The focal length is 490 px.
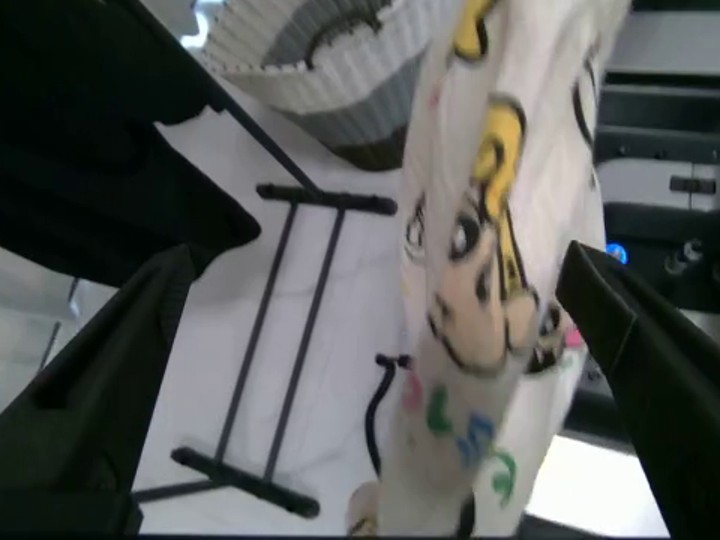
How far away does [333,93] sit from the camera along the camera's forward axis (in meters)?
0.922

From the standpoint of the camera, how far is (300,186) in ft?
4.352

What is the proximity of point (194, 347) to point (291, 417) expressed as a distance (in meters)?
0.358

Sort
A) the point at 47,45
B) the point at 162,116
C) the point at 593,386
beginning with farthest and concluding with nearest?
the point at 162,116, the point at 47,45, the point at 593,386

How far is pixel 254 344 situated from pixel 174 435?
1.051 ft

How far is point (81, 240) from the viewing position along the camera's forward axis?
71.8cm

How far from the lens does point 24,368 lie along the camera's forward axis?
4.623 ft

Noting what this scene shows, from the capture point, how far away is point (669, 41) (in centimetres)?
38.6

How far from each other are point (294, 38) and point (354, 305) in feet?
2.122

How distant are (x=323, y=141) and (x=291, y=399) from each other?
611mm

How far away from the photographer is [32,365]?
1424 millimetres

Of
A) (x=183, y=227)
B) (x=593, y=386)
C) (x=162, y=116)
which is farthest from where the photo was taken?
(x=183, y=227)

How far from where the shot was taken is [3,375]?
1359 millimetres

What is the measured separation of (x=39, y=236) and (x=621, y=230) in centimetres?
73.4

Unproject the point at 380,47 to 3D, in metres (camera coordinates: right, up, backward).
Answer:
(0.037, 0.399, -0.876)

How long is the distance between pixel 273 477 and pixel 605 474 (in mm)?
956

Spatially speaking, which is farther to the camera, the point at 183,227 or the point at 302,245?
the point at 302,245

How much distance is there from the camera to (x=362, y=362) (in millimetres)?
1132

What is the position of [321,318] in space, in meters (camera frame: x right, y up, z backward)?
(-0.093, -0.121, -1.203)

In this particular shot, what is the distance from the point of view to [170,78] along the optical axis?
21.71 inches

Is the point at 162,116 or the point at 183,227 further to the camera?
the point at 183,227

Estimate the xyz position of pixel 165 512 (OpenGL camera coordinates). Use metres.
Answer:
(-0.482, -0.604, -1.182)

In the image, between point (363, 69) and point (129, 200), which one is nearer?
point (129, 200)
